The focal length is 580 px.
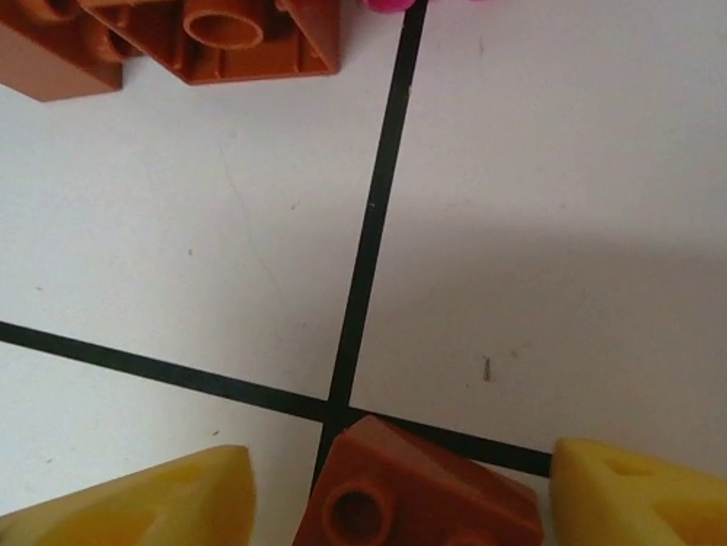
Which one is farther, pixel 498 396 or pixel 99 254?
pixel 99 254

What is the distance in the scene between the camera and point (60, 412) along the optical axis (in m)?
0.118

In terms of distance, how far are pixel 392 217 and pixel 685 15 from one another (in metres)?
0.061

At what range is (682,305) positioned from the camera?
0.301ft

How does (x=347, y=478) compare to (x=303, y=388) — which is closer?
(x=347, y=478)

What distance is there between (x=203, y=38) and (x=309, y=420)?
0.229ft

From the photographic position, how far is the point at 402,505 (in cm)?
8.0

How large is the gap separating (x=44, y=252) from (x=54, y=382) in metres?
0.027

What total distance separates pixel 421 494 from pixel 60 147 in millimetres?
101

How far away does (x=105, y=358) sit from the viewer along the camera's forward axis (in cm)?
11.6

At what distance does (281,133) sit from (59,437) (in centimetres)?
7.5

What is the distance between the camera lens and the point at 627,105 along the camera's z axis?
9.6cm

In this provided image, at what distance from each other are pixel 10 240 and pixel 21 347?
0.023 m

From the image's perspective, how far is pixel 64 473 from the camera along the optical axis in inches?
4.58

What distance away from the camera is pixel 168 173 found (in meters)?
0.116

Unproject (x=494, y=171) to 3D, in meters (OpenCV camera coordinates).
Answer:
(0.023, -0.018, 0.101)

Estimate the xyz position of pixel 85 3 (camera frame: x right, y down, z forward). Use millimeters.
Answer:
(-42, -41, 87)

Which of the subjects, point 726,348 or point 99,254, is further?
point 99,254

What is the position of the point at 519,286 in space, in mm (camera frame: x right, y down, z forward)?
(27, 2, 98)

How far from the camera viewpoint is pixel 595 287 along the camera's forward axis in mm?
95

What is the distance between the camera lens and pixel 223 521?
0.262 feet
